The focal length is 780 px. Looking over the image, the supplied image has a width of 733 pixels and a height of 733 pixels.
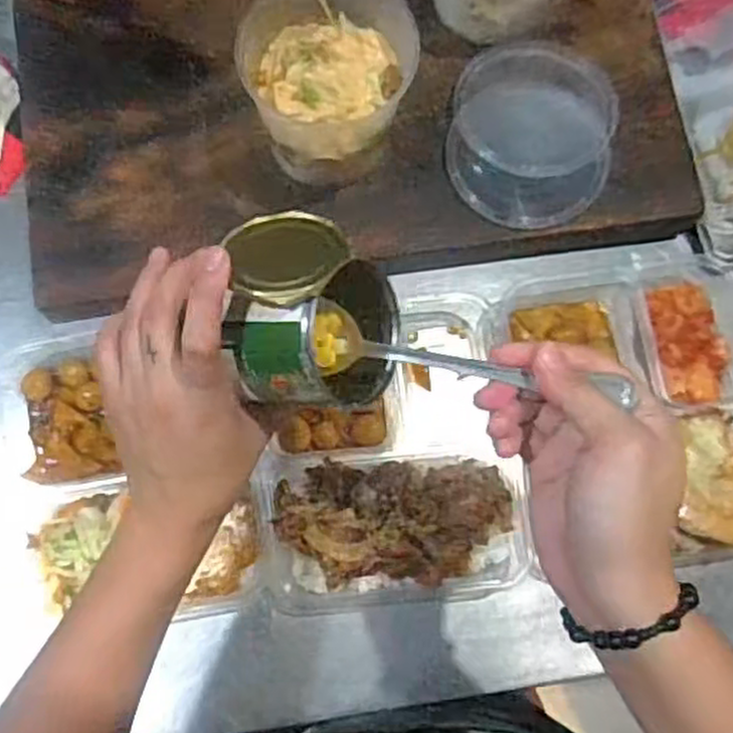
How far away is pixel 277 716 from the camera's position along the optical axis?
0.536 meters

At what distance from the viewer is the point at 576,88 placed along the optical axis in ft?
2.016

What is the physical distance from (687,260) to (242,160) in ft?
1.166

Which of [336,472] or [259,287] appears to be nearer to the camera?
[259,287]

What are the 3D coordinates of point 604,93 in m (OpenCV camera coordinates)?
(0.175, -0.203, 0.614)

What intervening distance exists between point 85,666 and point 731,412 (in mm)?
459

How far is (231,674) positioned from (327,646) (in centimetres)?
7.2

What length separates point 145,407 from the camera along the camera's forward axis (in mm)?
379

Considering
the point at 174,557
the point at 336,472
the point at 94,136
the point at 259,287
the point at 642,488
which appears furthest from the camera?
the point at 94,136

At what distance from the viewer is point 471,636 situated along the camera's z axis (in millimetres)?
553

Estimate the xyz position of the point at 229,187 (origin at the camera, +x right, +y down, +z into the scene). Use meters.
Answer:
(-0.108, -0.137, 0.599)

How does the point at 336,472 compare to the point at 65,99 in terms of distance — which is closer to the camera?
the point at 336,472

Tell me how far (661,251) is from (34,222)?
1.611ft

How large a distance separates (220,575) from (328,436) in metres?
0.128

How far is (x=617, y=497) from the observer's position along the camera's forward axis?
1.047 feet

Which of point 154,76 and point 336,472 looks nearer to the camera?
point 336,472

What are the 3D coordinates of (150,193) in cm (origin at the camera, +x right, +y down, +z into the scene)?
(-17.0, -13.3, 59.6)

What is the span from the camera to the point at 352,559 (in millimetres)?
527

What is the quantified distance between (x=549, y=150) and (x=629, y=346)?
0.526 feet

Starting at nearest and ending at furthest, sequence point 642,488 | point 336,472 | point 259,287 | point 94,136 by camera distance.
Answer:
point 642,488, point 259,287, point 336,472, point 94,136

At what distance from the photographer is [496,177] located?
0.610 metres

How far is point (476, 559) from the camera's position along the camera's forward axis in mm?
552

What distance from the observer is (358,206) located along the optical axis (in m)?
0.603
